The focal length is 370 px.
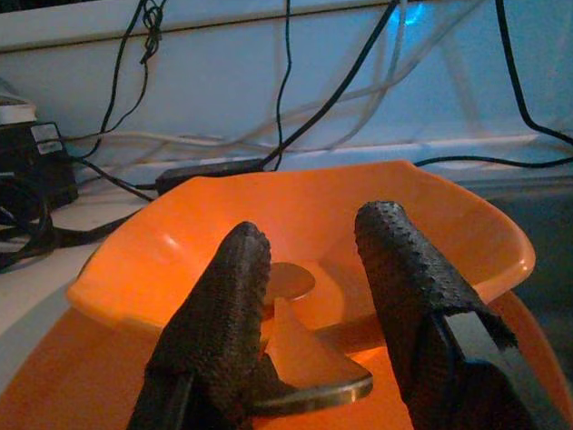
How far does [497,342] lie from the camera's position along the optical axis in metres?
0.057

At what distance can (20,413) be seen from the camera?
155 millimetres

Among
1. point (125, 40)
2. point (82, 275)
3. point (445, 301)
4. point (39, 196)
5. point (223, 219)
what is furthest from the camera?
point (125, 40)

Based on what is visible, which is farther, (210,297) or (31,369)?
(31,369)

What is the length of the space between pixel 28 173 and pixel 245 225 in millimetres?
454

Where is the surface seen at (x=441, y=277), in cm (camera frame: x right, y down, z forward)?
(2.8, 1.1, 6.6)

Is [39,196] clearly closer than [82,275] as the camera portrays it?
No

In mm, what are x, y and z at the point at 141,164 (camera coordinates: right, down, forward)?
(-202, -71, 512)

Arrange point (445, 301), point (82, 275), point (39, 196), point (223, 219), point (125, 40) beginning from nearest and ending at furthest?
point (445, 301) < point (82, 275) < point (223, 219) < point (39, 196) < point (125, 40)

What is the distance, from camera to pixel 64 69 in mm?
481

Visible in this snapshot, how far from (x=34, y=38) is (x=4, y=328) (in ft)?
1.244

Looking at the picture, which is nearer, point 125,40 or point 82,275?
point 82,275

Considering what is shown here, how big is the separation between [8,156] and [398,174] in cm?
43.5

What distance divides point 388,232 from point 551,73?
1.533 feet

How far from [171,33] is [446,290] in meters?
0.480

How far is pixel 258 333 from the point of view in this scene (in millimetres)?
70

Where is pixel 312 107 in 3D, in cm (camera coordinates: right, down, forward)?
(3.2, -13.1, 44.9)

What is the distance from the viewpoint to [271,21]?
42.1cm

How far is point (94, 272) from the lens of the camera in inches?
5.97

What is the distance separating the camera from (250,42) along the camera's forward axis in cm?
43.6

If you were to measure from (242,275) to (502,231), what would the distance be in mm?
127

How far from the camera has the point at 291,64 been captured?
43.7 centimetres

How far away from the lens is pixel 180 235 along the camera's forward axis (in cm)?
22.3
